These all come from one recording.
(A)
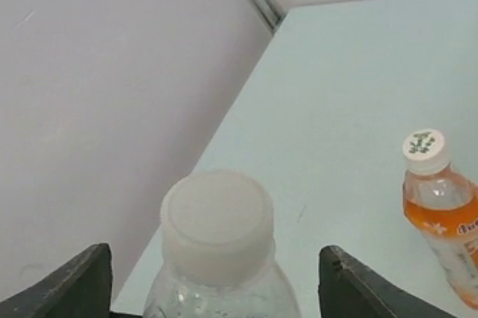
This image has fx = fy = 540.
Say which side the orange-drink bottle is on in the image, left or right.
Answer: Right.
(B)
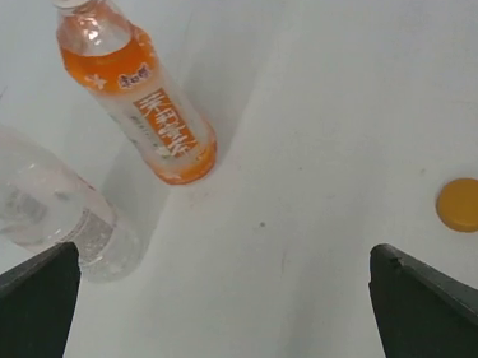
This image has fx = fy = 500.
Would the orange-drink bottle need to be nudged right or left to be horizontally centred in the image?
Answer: Right.
